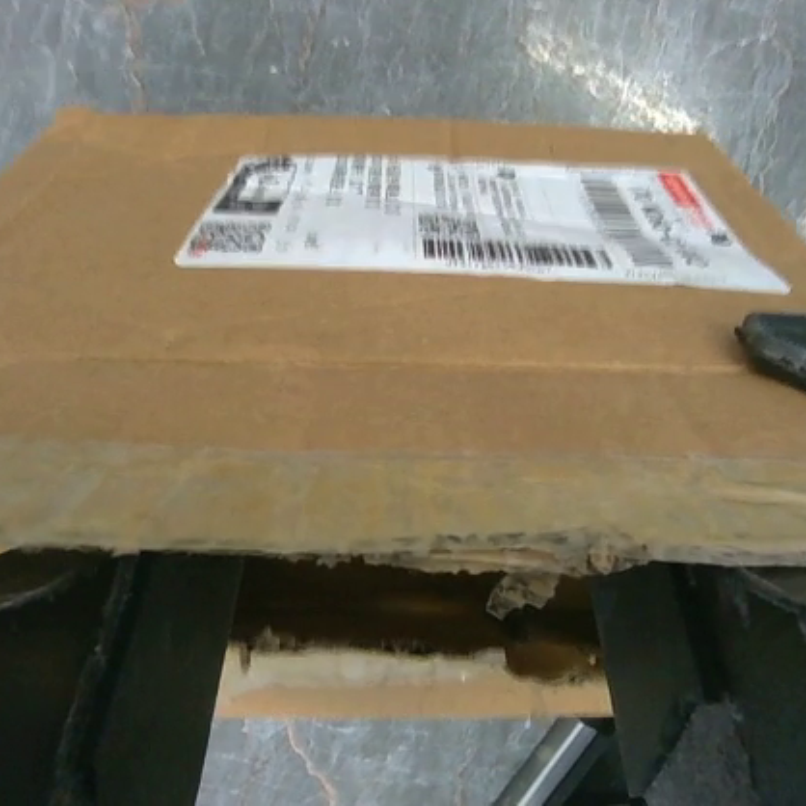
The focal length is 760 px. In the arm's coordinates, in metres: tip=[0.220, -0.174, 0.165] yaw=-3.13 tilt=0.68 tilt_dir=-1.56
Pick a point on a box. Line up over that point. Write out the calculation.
Box: pixel (425, 396)
Where the gripper would land: (417, 313)
Offset right in the picture ≈ 0.002 m
Offset up in the picture ≈ 0.018 m (as if seen from straight overhead; perspective puts the point's pixel below the landing spot)
Picture right, in the arm's axes = (cos(yaw), sin(yaw)) = (cos(-3.13), sin(-3.13)) = (-1.000, -0.012)
Picture up, in the arm's axes = (-sin(yaw), cos(yaw)) = (0.012, -1.000)
Move = offset right × picture right + offset up × picture up = 0.002 × (-1.000, -0.012) + 0.018 × (0.012, -1.000) = (-0.002, -0.018) m
Goal = tip + move = (0.220, -0.174) + (-0.002, -0.018) = (0.218, -0.192) m
Distance to move = √((-0.002)² + (-0.018)²) = 0.018 m
Already lined up (within 0.02 m)? 0.018 < 0.02, so yes
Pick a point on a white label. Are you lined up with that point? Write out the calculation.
White label: pixel (301, 213)
Where the gripper would land: (417, 313)
Offset right in the picture ≈ -0.026 m
Offset up in the picture ≈ 0.043 m
Picture right, in the arm's axes = (cos(yaw), sin(yaw)) = (cos(-3.13), sin(-3.13)) = (-1.000, -0.012)
Picture up, in the arm's axes = (-sin(yaw), cos(yaw)) = (0.012, -1.000)
Move = offset right × picture right + offset up × picture up = -0.026 × (-1.000, -0.012) + 0.043 × (0.012, -1.000) = (0.027, -0.043) m
Goal = tip + move = (0.220, -0.174) + (0.027, -0.043) = (0.247, -0.217) m
Distance to move = √(0.027² + (-0.043)²) = 0.051 m
Lined up (within 0.02 m)? 0.051 ≥ 0.02, so no
